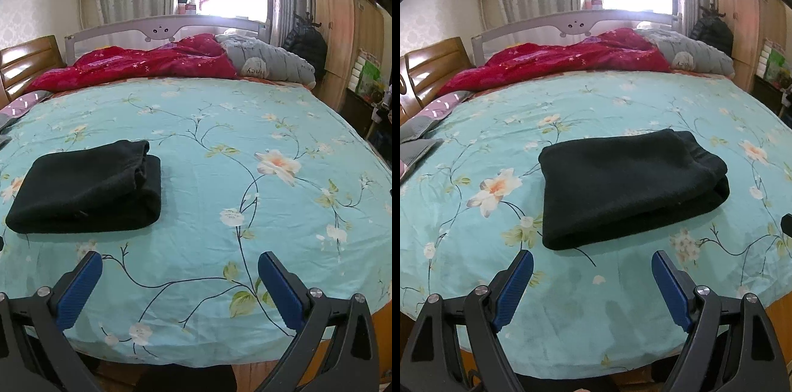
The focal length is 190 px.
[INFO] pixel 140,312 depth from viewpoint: 17 cm.
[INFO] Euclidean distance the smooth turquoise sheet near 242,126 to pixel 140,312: 46 cm.
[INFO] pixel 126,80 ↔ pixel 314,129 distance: 91 cm.
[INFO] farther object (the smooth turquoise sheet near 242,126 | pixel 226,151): The smooth turquoise sheet near 242,126.
